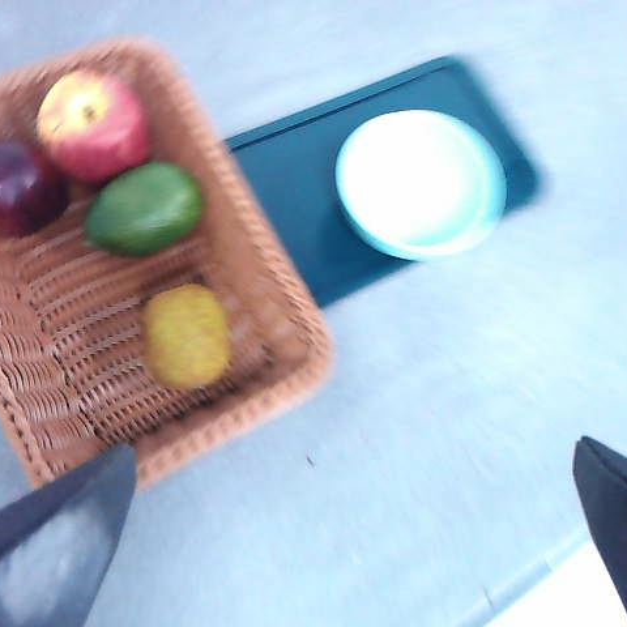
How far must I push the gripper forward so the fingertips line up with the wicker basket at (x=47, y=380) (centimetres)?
24.6
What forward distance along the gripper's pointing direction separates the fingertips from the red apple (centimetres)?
30.8
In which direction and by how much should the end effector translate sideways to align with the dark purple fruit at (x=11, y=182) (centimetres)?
left by 22.4
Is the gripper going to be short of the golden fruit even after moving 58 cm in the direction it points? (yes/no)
no
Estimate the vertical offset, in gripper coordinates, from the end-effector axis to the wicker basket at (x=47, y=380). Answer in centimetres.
down by 10.7
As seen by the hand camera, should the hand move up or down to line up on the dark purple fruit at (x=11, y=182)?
up
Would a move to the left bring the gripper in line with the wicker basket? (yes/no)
yes
